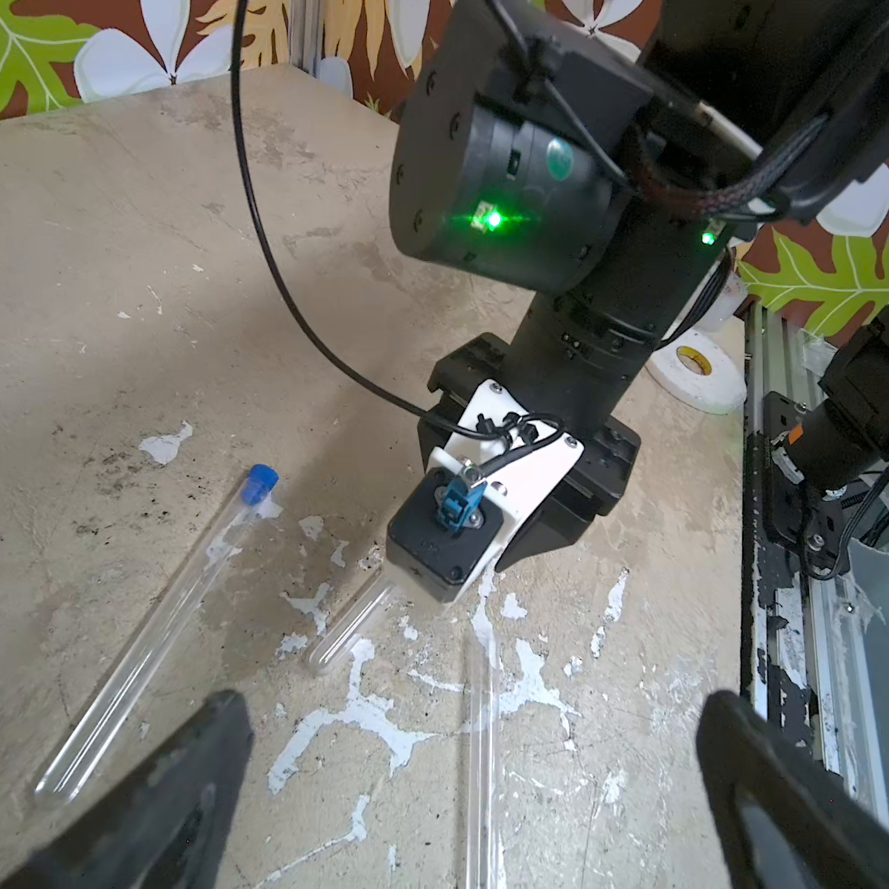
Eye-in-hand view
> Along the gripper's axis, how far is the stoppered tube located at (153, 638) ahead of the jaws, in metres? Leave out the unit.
0.107
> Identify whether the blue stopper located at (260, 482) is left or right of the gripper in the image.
left
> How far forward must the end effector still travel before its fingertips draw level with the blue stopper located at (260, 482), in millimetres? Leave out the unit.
180
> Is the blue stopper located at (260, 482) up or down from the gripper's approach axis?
down
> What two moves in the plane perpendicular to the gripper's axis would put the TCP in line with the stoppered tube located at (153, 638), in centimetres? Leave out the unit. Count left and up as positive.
[+15.1, -9.6]
